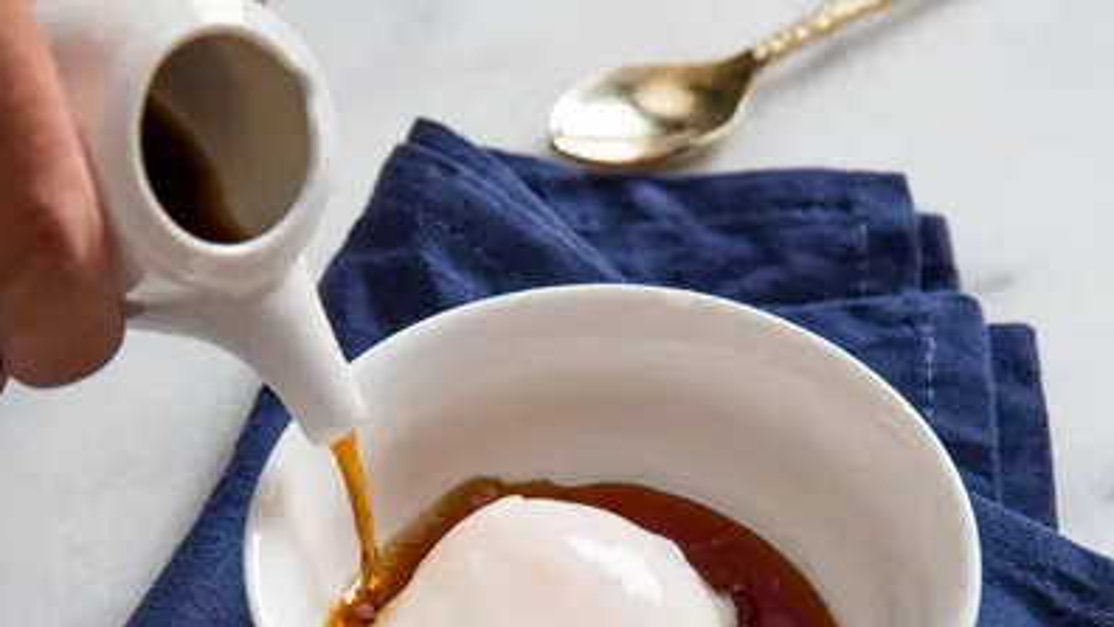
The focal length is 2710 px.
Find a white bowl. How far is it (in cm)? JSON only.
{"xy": [662, 434], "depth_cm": 46.9}
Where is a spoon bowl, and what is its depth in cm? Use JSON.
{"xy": [651, 113], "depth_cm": 54.9}
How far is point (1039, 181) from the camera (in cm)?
54.4
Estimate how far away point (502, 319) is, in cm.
45.5
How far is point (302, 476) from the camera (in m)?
0.435
